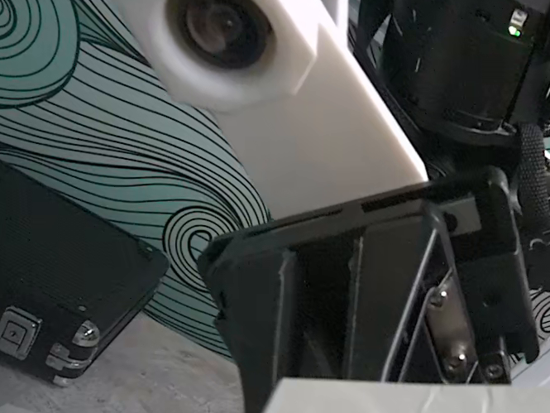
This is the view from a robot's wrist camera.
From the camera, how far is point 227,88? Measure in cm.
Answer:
14.6cm or so.
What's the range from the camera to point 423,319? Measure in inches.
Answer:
About 5.4in from the camera.
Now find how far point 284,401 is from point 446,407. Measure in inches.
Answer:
That's roughly 1.1in.
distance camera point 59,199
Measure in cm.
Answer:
That's 71.2cm.
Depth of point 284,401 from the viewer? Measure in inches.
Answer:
The depth is 3.7in.
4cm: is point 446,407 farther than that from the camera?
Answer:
Yes
